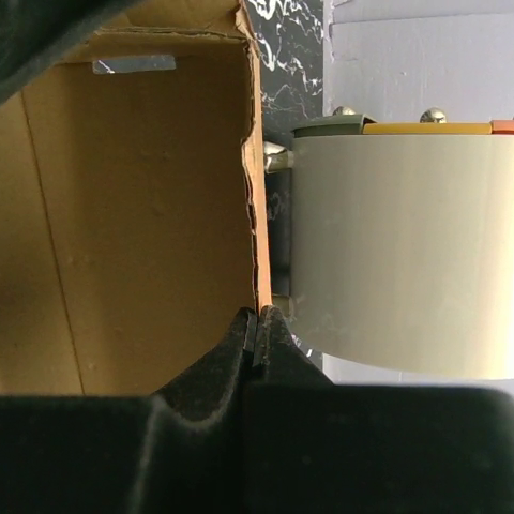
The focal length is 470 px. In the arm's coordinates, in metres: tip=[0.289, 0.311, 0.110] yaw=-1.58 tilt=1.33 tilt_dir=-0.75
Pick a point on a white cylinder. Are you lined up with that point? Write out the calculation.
White cylinder: pixel (437, 229)
Spot straight below the gripper: (38, 302)
Error right in the picture ≈ 0.181 m
Error up in the picture ≈ 0.027 m
Picture right, in the arm's axes = (cos(yaw), sin(yaw)) = (cos(-1.58), sin(-1.58)) = (-0.009, -1.000)
Picture up, in the arm's axes = (-sin(yaw), cos(yaw)) = (1.000, -0.009)
Move = error right × picture right + error up × picture up = 0.181 × (-0.009, -1.000) + 0.027 × (1.000, -0.009) = (0.025, -0.181) m
Goal = tip + move = (0.289, 0.311) + (0.025, -0.181) = (0.314, 0.130) m
Distance to move = √(0.025² + (-0.181)²) = 0.183 m
Lined up (within 0.02 m)? 0.183 ≥ 0.02, so no
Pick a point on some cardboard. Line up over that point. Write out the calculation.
Cardboard: pixel (49, 245)
Spot straight below the gripper: (38, 302)
Error right in the picture ≈ 0.005 m
Error up in the picture ≈ 0.021 m
Picture right, in the arm's axes = (cos(yaw), sin(yaw)) = (cos(-1.58), sin(-1.58)) = (-0.009, -1.000)
Picture up, in the arm's axes = (-sin(yaw), cos(yaw)) = (1.000, -0.009)
Move = error right × picture right + error up × picture up = 0.005 × (-0.009, -1.000) + 0.021 × (1.000, -0.009) = (0.021, -0.005) m
Goal = tip + move = (0.289, 0.311) + (0.021, -0.005) = (0.310, 0.306) m
Distance to move = √(0.021² + (-0.005)²) = 0.022 m
Lined up already (within 0.02 m)? 0.022 ≥ 0.02, so no
